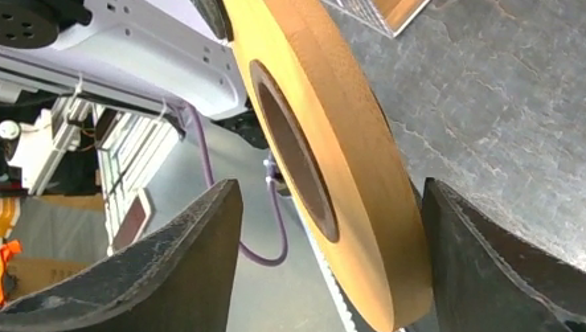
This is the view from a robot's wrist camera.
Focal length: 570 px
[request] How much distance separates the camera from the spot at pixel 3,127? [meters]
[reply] Approximately 1.449 m
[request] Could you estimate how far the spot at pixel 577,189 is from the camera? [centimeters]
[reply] Approximately 43.9 cm
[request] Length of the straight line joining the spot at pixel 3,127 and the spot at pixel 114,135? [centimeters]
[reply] Approximately 40.2 cm
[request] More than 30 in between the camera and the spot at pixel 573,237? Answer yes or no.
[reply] No
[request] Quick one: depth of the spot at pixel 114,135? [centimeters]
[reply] Approximately 122.8 cm
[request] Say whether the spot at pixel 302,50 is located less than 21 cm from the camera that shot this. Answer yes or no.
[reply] Yes
